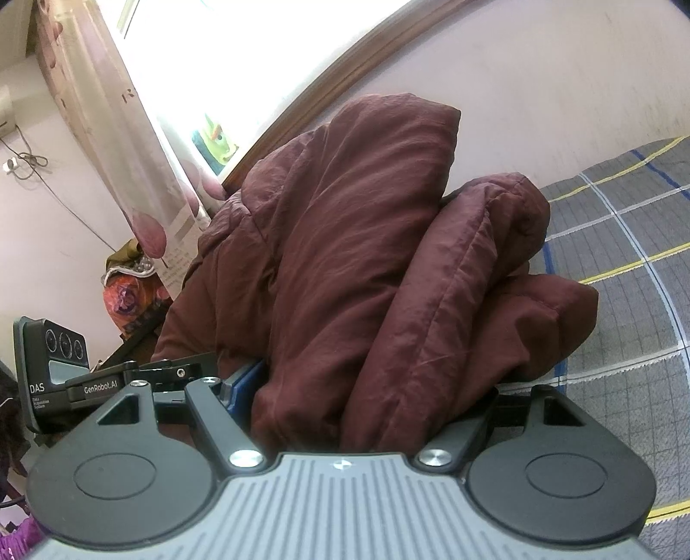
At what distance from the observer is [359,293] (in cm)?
9.4

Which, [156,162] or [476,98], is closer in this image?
[476,98]

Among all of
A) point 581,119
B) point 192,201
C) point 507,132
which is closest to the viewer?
point 581,119

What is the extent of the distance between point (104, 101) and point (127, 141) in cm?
19.7

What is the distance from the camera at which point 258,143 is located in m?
0.775

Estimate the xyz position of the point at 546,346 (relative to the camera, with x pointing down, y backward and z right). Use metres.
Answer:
(0.016, -0.078, 0.061)

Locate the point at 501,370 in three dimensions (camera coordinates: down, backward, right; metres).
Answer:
(0.021, -0.074, 0.042)

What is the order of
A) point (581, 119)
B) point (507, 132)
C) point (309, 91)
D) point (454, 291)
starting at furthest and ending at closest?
point (309, 91)
point (507, 132)
point (581, 119)
point (454, 291)

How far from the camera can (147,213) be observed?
0.807m

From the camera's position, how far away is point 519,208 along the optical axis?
86mm

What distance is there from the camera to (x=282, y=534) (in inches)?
1.44

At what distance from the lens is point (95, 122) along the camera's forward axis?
2.265 feet

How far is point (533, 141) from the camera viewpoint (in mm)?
373

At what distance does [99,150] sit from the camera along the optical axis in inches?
28.50

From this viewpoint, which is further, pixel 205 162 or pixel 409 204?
pixel 205 162

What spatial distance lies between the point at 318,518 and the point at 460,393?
0.048 metres

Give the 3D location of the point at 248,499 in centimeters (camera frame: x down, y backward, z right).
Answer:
(3.5, -4.4, -1.5)

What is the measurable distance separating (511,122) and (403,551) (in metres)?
0.519

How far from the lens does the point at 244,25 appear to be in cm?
54.6

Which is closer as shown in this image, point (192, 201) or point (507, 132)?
point (507, 132)

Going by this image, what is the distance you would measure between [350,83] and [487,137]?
303 millimetres

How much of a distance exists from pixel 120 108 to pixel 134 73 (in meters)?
0.136

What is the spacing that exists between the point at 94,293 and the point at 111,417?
96.8cm
